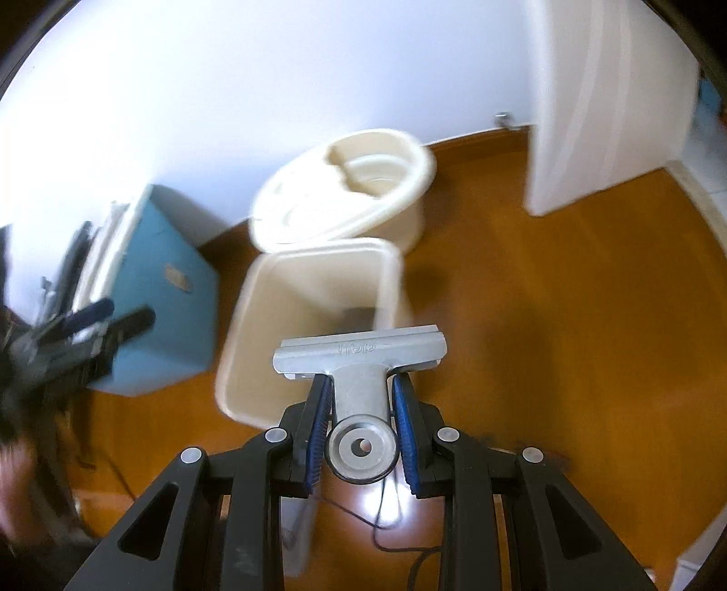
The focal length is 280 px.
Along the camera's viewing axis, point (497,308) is 48.1 cm out.
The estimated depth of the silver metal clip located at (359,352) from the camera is 12.0 cm.
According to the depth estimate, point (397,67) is 42.0 cm from the camera.
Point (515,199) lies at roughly 57.3 cm from the camera.
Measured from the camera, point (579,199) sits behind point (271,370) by 10.4 cm.
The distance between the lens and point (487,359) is 44.8 cm.
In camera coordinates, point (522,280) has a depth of 48.6 cm.
